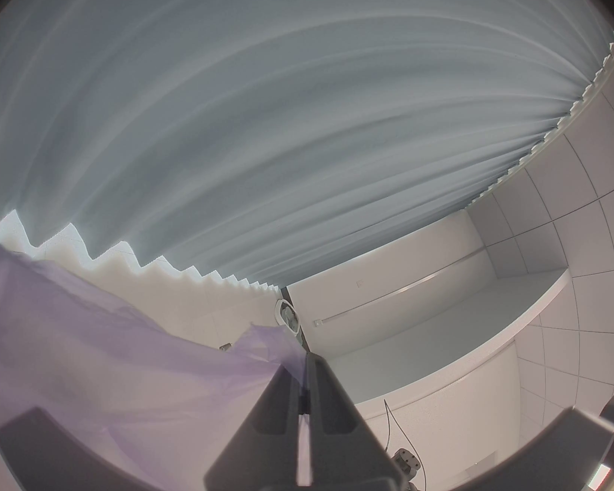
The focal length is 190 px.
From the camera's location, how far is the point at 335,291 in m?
2.252

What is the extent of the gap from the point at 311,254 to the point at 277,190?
0.866 meters

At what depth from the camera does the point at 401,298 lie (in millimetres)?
2159

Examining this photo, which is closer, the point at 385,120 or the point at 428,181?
the point at 385,120

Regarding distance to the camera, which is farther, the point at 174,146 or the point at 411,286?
the point at 411,286

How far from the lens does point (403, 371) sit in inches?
50.29

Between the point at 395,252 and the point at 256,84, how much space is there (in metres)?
2.309

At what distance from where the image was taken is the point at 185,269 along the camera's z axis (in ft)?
2.669

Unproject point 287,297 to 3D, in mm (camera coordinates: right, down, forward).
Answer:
(-235, 635, 2290)

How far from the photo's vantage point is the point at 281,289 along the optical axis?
7.592 feet

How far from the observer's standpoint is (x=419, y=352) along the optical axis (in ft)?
4.750

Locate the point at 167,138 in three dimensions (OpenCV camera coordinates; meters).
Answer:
(-0.287, -0.229, 0.319)

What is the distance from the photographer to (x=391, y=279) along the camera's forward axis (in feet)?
7.258

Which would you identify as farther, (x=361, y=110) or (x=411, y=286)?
(x=411, y=286)

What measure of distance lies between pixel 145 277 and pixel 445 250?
2.882m

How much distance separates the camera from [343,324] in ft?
7.155

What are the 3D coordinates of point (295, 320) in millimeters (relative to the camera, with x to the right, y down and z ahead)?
(-126, 870, 2130)

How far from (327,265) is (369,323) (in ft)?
2.960

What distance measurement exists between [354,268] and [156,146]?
220.1 cm

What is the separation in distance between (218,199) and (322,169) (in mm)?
323

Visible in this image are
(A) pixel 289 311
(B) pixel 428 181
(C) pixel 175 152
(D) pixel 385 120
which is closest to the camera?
(C) pixel 175 152

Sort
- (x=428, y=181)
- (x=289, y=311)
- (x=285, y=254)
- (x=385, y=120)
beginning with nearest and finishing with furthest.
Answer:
(x=385, y=120) → (x=428, y=181) → (x=285, y=254) → (x=289, y=311)

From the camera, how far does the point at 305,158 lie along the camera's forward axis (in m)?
0.534
